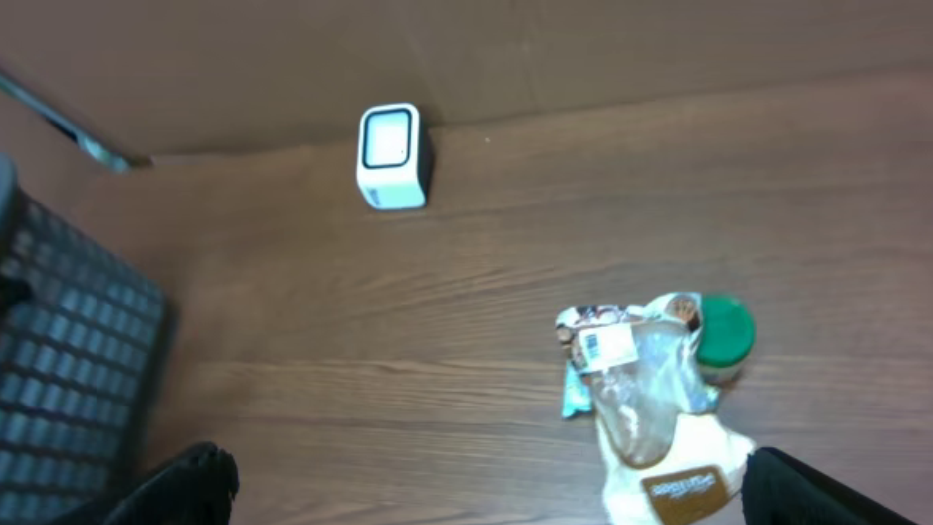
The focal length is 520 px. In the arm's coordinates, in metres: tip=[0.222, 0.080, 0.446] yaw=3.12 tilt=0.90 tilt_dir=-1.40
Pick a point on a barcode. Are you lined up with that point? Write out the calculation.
Barcode: at (592, 338)
Spot straight below the gripper: (608, 520)
Offset right in the image ≈ 0.001 m
Offset up in the image ≈ 0.155 m
Image right, in the arm's axes = (cos(yaw), sin(yaw)) = (cos(3.12), sin(3.12)) = (-1.000, 0.022)
Image up, in the arm's axes = (-sin(yaw), cos(yaw)) = (-0.022, -1.000)
Move = offset right * image right + offset up * image up = 0.001 * (-1.000, 0.022) + 0.155 * (-0.022, -1.000) = (-0.004, -0.155) m
Goal = tip + move = (0.222, 0.080) + (-0.004, -0.155) = (0.218, -0.075) m
Length of the move = sqrt((-0.004)^2 + (-0.155)^2) = 0.155 m
Lined up (within 0.02 m)? 0.155 >= 0.02, so no
